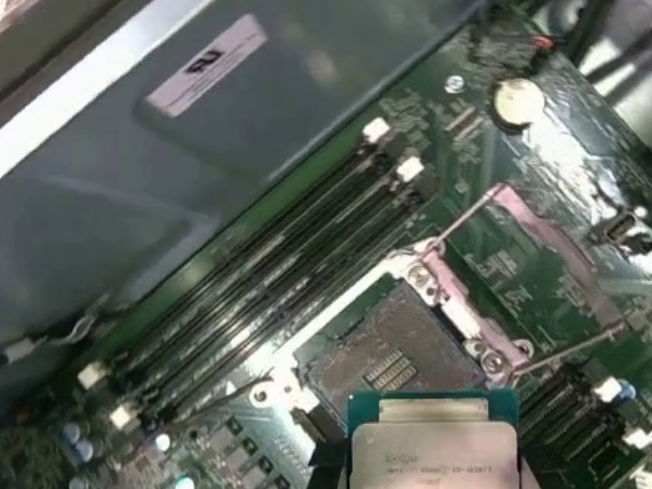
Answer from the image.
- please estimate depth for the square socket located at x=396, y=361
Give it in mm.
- 240 mm
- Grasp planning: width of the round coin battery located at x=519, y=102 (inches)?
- 0.9 in
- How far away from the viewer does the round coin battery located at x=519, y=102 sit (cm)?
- 24.2 cm
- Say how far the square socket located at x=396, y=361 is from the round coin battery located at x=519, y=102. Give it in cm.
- 11.8 cm
